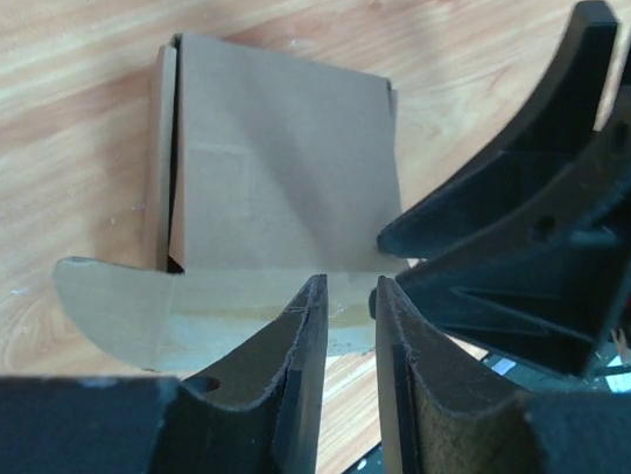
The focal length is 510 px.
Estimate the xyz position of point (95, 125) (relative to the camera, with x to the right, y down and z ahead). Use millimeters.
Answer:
(-108, -55, 255)

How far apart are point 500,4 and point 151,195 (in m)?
0.281

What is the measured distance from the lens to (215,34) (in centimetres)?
27.4

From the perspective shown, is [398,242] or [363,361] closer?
[398,242]

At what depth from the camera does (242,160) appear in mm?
206

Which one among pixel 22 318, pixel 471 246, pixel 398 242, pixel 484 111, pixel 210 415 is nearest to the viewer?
pixel 210 415

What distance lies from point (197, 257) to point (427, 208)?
0.294ft

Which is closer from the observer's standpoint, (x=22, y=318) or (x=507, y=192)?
(x=507, y=192)

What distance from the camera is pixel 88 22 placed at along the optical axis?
25.0cm

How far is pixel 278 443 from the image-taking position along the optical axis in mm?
47

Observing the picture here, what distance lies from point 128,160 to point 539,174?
0.196 metres

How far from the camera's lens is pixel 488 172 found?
0.180m

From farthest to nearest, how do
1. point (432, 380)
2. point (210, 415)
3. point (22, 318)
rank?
point (22, 318)
point (432, 380)
point (210, 415)

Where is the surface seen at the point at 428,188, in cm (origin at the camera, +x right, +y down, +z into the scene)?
(7.8, -3.3, 34.1)

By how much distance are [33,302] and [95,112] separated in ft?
0.317

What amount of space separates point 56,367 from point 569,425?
0.274 metres

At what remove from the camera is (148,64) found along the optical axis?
0.861 feet

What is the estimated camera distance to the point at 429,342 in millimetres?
94

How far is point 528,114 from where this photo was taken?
167 mm

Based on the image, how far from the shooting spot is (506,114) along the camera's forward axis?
0.364 m

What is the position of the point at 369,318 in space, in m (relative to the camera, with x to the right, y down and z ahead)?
(0.024, 0.036, 0.222)

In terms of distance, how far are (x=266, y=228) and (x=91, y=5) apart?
148mm

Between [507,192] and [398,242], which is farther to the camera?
[398,242]
